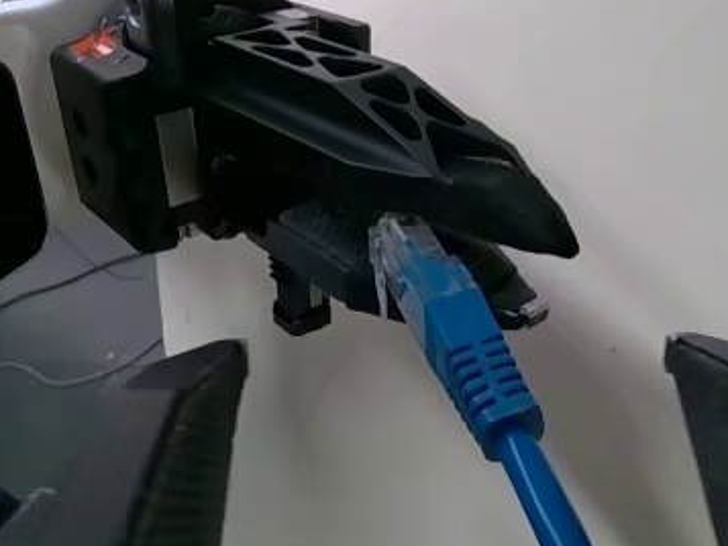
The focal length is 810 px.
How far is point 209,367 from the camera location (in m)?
0.09

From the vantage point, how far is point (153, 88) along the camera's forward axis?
0.489ft

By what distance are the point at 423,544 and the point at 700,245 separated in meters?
0.10

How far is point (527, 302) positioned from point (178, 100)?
3.03 inches

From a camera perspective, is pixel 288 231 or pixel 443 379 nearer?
pixel 443 379

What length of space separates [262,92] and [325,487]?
102mm

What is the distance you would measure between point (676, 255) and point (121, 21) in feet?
0.45

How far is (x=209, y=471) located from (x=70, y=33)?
0.11m

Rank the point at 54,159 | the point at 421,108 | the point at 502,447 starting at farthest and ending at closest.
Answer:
1. the point at 54,159
2. the point at 421,108
3. the point at 502,447

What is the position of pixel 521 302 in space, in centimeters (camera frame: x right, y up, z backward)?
(2.3, -0.4, -12.0)

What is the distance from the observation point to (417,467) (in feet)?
0.62

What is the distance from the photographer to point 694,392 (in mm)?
95

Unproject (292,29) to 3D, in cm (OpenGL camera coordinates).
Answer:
(-1.4, 4.7, -15.7)

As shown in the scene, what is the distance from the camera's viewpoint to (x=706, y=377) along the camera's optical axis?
0.09 m

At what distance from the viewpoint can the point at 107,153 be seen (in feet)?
0.50

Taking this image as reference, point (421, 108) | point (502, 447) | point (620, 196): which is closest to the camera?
point (502, 447)

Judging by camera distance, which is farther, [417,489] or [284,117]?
[417,489]

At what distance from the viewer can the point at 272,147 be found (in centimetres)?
14.0

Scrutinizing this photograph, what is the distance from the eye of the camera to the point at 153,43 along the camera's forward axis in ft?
0.48

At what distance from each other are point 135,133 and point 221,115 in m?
0.02

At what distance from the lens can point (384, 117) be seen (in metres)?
0.13

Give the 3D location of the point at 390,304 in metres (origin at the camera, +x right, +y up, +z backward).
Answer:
(0.004, -0.005, -0.126)

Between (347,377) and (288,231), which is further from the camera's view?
(347,377)
